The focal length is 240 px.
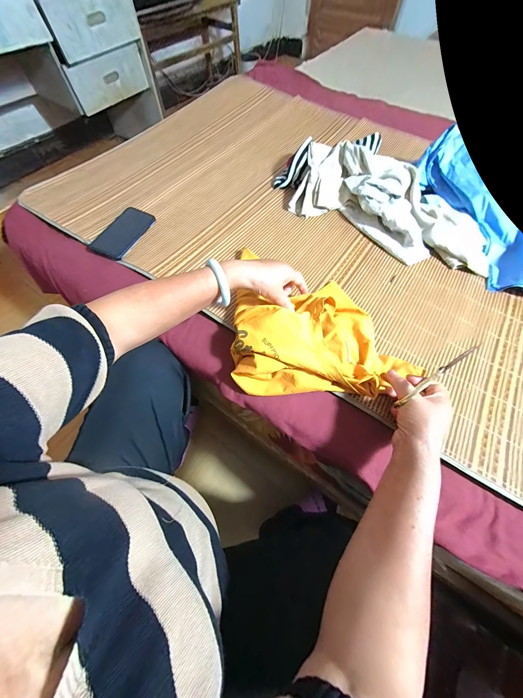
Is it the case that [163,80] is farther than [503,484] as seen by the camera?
Yes

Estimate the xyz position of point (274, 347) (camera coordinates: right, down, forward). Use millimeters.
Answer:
(20, -3, 367)

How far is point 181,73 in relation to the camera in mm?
1663

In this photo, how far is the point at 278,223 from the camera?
2.050ft

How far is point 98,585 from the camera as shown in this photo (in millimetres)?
183

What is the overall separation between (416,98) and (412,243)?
4.778 feet

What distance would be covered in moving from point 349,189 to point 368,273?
9.81 inches

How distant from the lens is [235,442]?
804 mm

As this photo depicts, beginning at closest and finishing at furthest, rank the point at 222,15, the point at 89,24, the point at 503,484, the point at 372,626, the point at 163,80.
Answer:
the point at 372,626 → the point at 503,484 → the point at 89,24 → the point at 222,15 → the point at 163,80

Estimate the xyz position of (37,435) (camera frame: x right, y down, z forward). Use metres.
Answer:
(-0.217, 0.083, 0.231)

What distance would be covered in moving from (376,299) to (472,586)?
576 mm

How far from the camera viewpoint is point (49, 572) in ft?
0.565

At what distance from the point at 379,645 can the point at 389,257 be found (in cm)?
62.5

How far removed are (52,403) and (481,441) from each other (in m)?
0.589

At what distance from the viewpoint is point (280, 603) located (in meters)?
0.342

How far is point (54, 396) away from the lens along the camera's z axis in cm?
24.7

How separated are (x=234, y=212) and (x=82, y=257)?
38.4 centimetres

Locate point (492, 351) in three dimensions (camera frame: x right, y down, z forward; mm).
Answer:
(449, 6, 464)

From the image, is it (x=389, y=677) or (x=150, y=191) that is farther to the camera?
(x=150, y=191)

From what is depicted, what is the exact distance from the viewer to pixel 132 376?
427mm

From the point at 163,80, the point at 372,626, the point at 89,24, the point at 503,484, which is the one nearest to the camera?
the point at 372,626

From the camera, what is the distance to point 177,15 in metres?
1.229

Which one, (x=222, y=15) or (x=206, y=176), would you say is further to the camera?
(x=222, y=15)
